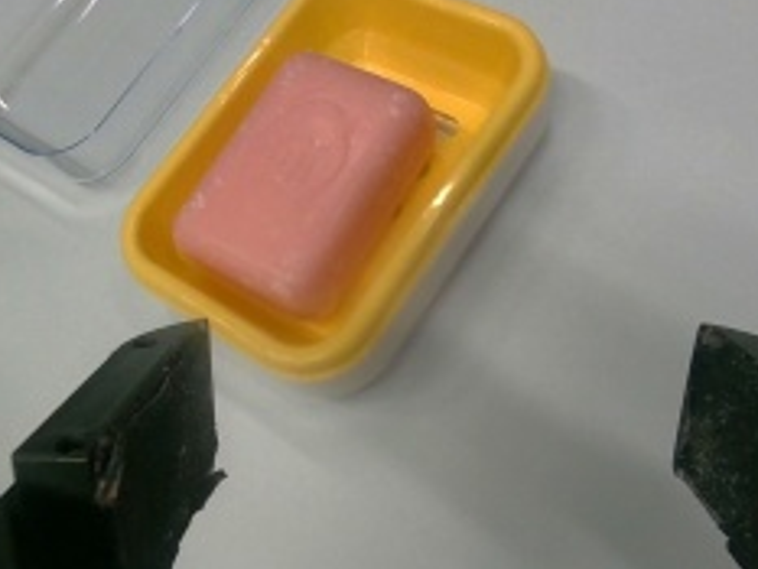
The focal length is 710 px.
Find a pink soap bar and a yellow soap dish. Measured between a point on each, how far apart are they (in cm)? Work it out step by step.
Pink soap bar: at (310, 180), depth ≈ 20.5 cm
Yellow soap dish: at (502, 60), depth ≈ 22.0 cm
Difference across the image ≈ 7.1 cm
Depth difference = 22.0 - 20.5 = 1.5 cm
Total distance = sqrt(difference across the image^2 + depth difference^2) = sqrt(7.1^2 + 1.5^2) = 7.3 cm
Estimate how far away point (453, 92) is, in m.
0.240
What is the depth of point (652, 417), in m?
0.202
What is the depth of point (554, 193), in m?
0.232
